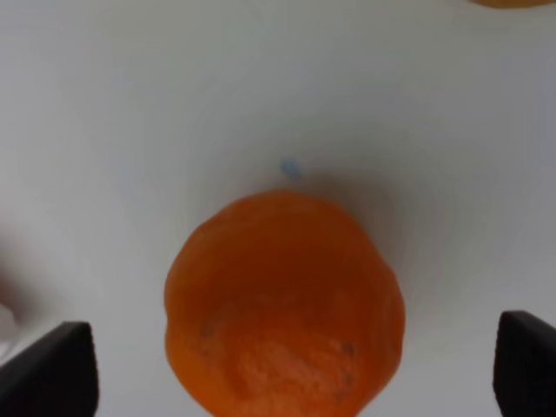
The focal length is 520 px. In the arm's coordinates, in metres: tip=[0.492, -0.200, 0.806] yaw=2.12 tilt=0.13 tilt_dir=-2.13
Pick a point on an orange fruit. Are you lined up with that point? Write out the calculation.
Orange fruit: at (282, 294)
Spot straight below the gripper: (299, 302)
Error right in the image ≈ -0.005 m
Error up in the image ≈ 0.001 m
Image right, in the arm's axes = (cos(yaw), sin(yaw)) = (cos(2.12), sin(2.12)) = (-0.522, 0.853)
Image up, in the arm's axes = (-sin(yaw), cos(yaw)) = (-0.853, -0.522)
Move = error right × image right + error up × image up = -0.005 × (-0.522, 0.853) + 0.001 × (-0.853, -0.522) = (0.002, -0.005) m
New position = tip + move = (0.492, -0.200) + (0.002, -0.005) = (0.494, -0.205) m
Distance to move = √(0.002² + (-0.005)²) = 0.005 m
Lined up (within 0.02 m)? 0.005 < 0.02, so yes
